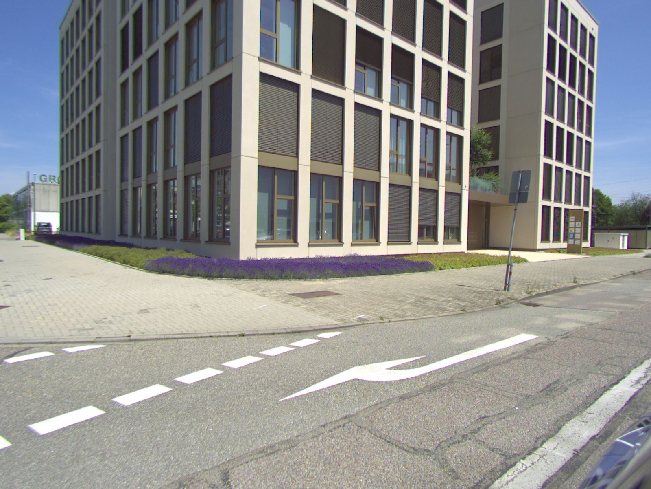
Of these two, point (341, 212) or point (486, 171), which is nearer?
point (341, 212)

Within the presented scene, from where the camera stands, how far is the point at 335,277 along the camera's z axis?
1306 cm

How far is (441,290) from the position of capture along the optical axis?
11.8 metres

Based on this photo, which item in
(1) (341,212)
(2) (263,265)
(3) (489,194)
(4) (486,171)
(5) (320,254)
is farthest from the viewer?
(4) (486,171)

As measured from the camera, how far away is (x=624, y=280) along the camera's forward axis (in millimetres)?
16014

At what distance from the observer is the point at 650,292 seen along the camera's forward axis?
12.4 m

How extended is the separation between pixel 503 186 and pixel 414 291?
97.1 ft

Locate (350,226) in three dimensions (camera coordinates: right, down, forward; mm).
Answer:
(1163, -810, 19234)

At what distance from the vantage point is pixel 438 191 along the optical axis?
24.4 m

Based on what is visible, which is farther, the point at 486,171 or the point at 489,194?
the point at 486,171

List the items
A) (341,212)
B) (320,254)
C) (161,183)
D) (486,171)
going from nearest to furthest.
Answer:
(320,254) → (341,212) → (161,183) → (486,171)

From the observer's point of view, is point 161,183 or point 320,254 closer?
point 320,254

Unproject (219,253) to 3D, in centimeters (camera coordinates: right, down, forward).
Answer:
(-435, 36, 1637)

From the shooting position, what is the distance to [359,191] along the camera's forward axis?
2040cm

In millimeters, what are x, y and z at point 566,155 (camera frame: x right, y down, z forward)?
(22009, -7818, 38196)

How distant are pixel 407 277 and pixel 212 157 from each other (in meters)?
9.42

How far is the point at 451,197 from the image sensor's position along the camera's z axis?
25494mm

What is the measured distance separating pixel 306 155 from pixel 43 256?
13.0 meters

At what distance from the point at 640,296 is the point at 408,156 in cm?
1345

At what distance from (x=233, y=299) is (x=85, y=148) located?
3301cm

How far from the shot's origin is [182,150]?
1917 cm

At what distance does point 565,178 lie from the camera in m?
38.4

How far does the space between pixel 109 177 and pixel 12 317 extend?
27121mm
